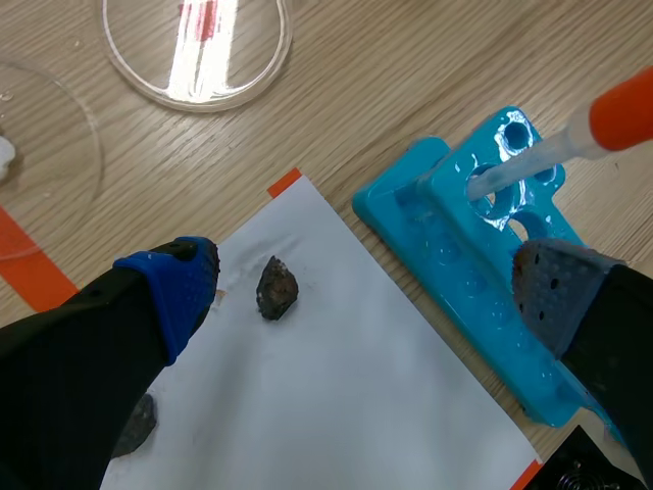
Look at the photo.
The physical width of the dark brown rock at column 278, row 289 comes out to 2 centimeters.
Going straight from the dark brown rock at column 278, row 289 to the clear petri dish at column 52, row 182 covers 12 centimeters.
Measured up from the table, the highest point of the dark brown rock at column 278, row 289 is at 2 centimeters.
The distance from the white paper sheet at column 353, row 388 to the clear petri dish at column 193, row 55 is 19 centimeters.
